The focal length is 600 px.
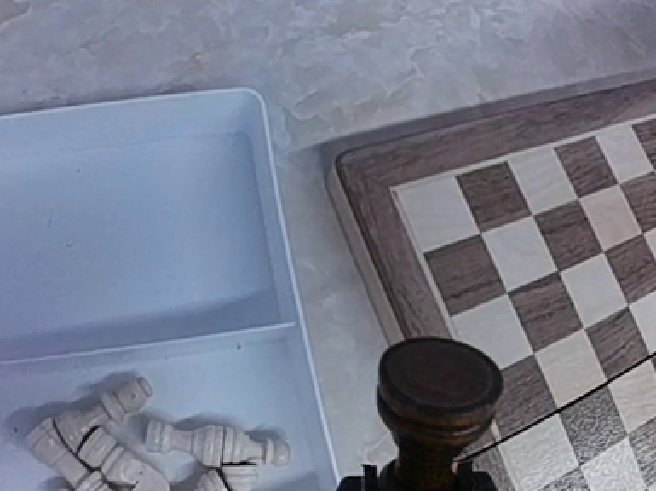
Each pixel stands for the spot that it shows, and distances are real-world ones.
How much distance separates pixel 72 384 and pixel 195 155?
4.63 inches

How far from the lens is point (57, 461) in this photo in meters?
0.22

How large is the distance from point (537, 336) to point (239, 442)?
5.42 inches

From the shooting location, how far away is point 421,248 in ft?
0.86

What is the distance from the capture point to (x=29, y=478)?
0.731 feet

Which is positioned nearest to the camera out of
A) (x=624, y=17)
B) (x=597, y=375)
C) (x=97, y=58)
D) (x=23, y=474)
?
(x=23, y=474)

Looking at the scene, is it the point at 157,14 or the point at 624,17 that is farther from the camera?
the point at 624,17

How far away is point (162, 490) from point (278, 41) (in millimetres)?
226

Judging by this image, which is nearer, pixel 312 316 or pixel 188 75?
pixel 312 316

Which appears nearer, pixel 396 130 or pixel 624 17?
pixel 396 130

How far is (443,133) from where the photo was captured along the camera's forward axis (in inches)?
11.08

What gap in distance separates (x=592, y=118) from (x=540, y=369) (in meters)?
0.14

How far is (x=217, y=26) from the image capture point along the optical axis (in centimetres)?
30.4

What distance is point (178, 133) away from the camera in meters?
0.27

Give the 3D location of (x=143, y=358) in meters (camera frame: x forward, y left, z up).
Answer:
(0.248, 0.079, -0.049)

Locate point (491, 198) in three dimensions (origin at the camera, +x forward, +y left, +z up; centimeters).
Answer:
(27.5, -7.7, 2.2)

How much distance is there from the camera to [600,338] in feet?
0.86

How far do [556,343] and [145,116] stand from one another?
0.21m

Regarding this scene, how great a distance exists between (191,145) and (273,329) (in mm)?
97

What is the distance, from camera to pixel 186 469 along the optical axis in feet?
0.77

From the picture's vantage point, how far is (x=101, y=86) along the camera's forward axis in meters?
0.28

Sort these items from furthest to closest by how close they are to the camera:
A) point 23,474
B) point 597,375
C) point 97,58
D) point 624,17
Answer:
1. point 624,17
2. point 97,58
3. point 597,375
4. point 23,474

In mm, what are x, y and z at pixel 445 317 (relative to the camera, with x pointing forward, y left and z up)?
(253, -50, -31)
